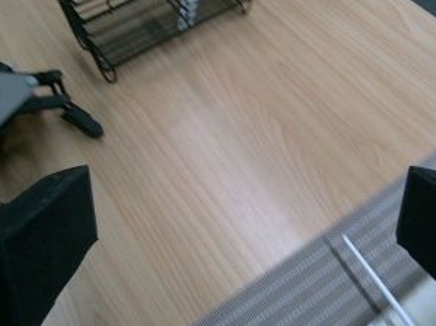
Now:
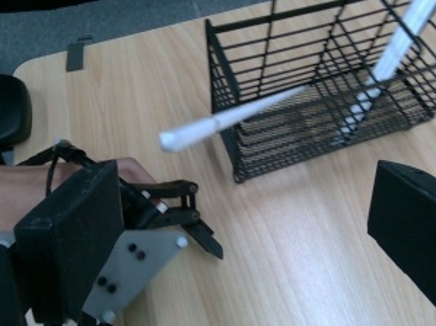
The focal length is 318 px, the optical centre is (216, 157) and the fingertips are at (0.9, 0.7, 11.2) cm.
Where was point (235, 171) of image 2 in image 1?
[100, 67]
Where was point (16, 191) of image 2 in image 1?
out of view
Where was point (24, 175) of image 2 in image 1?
out of view
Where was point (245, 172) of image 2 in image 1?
[110, 65]
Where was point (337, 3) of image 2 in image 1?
out of view
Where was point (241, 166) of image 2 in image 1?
[102, 59]
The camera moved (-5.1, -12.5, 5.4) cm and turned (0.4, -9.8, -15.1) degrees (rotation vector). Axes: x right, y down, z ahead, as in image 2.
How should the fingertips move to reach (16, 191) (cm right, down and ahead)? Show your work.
Match in image 1: out of view, so can't triangulate
Depth ≈ 21.2 cm
Right of the camera = (x − centre x) × depth / focal length = (16 − 216) × 21.2 / 318 = -13.3 cm
Down from the camera = (y − centre y) × depth / focal length = (191 − 157) × 21.2 / 318 = 2.3 cm
Offset = (right, down, depth) − fingertips = (-13.3, 2.3, 21.2) − (0.9, 0.7, 11.2) = (-14.2, 1.6, 10.0) cm
Between the fingers? no
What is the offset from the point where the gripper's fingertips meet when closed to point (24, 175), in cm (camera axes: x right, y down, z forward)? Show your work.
Match in image 1: out of view, so can't triangulate
Depth ≈ 22.0 cm
Right of the camera = (x − centre x) × depth / focal length = (24 − 216) × 22.0 / 318 = -13.3 cm
Down from the camera = (y − centre y) × depth / focal length = (175 − 157) × 22.0 / 318 = 1.2 cm
Offset = (right, down, depth) − fingertips = (-13.3, 1.2, 22.0) − (0.9, 0.7, 11.2) = (-14.2, 0.5, 10.8) cm
Between the fingers? no
